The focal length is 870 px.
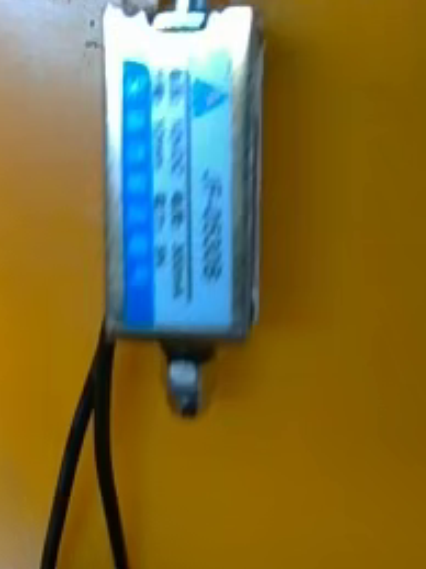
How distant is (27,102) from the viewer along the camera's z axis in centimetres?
9.1

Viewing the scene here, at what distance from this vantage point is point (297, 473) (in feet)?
0.326

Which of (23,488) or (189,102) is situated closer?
(189,102)

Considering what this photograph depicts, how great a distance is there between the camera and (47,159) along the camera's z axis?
0.304 feet

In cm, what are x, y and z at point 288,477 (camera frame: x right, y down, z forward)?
(0.9, 2.2, 10.0)

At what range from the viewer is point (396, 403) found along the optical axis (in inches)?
3.79

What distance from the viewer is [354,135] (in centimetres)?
9.0

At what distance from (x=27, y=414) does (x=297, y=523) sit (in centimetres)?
3.4

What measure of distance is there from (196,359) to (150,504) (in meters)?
0.024

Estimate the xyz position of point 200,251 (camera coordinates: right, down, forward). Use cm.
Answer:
(-0.1, -0.3, 8.0)

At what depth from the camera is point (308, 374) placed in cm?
9.6

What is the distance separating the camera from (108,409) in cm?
9.9

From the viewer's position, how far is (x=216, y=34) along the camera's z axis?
7.6cm

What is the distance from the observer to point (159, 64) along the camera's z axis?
7.7cm

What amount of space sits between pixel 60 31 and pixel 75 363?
3.7 cm

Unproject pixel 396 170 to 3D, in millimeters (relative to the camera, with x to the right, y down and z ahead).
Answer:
(19, -12, 90)

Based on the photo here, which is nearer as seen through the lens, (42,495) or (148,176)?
(148,176)

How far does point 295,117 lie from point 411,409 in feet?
0.113

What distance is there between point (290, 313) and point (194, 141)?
0.083ft

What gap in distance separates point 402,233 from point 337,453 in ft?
0.085

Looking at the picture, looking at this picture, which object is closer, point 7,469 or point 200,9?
point 200,9
